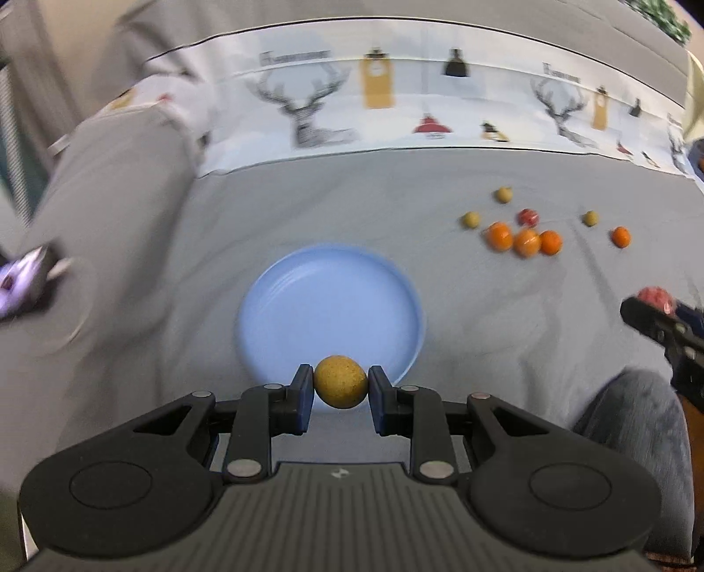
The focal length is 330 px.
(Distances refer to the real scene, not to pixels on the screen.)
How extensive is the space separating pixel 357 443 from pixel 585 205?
57.5cm

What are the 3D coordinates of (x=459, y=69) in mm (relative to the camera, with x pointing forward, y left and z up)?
(531, -242, 466)

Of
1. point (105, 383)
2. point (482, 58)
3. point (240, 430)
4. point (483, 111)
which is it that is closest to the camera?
point (240, 430)

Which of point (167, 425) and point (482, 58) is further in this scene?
point (482, 58)

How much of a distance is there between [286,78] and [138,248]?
1.462 feet

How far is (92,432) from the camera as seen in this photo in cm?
19.8

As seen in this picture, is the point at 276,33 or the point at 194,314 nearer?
the point at 194,314

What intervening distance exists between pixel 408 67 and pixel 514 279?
0.465m

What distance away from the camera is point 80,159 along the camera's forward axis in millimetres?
318

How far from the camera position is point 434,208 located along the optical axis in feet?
1.547

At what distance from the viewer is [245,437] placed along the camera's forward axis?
72 millimetres

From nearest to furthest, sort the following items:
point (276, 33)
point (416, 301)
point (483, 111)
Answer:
point (416, 301), point (276, 33), point (483, 111)

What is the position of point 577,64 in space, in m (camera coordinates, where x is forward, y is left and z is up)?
(0.484, -0.568, 0.556)

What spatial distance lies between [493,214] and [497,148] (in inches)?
8.39

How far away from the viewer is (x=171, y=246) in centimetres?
41.2

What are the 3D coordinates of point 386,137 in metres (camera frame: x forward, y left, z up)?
(0.578, -0.084, 0.303)

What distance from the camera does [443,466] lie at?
0.060 meters

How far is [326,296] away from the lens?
388mm

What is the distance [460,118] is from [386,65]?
0.624ft

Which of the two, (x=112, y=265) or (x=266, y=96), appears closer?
(x=112, y=265)

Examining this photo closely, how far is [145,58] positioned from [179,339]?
585mm

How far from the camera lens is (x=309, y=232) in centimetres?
44.7

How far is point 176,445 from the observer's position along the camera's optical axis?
2.47 inches
